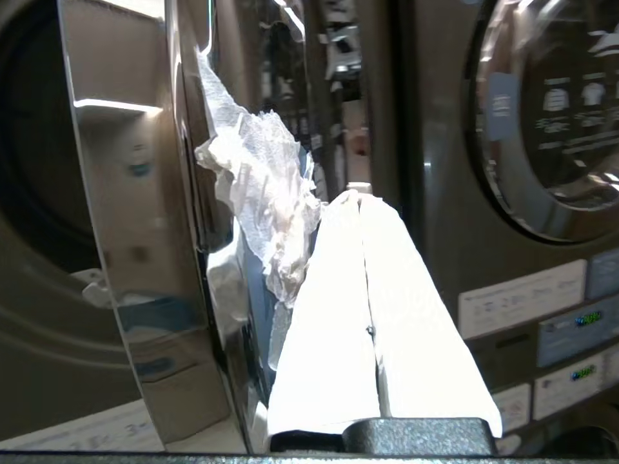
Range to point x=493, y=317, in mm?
774 mm
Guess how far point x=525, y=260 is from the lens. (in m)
0.75 m
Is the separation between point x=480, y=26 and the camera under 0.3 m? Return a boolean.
False
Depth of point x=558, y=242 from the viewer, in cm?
77 cm
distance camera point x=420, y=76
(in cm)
59 cm
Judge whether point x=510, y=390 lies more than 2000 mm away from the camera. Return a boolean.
False
